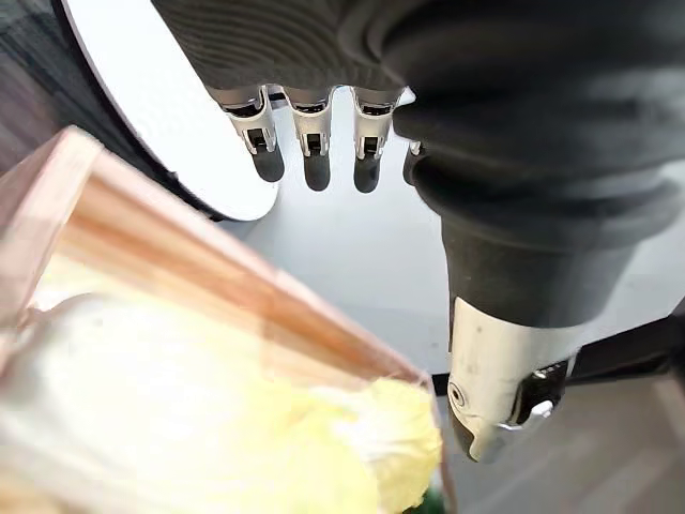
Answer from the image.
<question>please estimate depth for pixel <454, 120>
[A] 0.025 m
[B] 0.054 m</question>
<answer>B</answer>
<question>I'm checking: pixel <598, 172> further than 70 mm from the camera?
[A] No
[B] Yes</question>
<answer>A</answer>
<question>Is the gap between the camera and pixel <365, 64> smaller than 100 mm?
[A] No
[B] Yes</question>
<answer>B</answer>
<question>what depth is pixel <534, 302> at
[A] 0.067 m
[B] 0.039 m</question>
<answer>A</answer>
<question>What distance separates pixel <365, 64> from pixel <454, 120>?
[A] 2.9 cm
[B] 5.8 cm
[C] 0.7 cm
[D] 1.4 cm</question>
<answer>A</answer>
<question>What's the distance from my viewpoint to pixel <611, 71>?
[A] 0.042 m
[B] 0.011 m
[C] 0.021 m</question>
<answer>A</answer>
